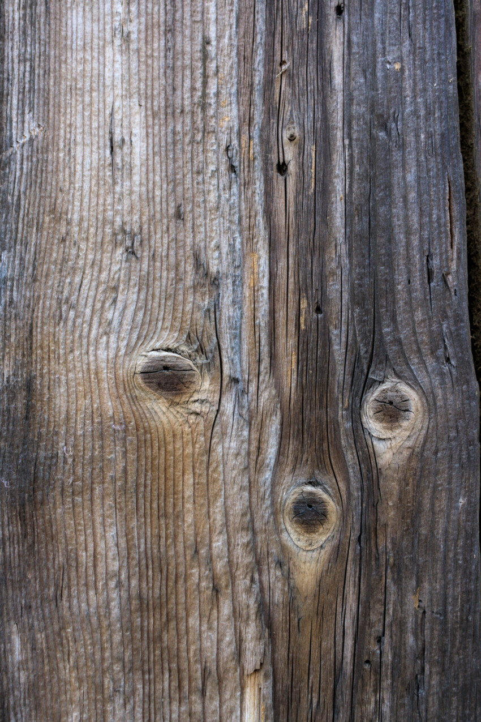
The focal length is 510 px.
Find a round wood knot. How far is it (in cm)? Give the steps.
Pixel: (309, 515)
Endpoints: (309, 483), (310, 549)
Apparent size = √((310 − 309)² + (549 − 483)²) = 66 px
Physical size ≈ 3.2 cm
Depth = focal length × physical size ÷ apparent size = 510 × 3.2 ÷ 66 = 24.7 cm
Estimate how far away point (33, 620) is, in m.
0.242
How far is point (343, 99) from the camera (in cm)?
24.5
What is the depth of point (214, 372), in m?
0.245
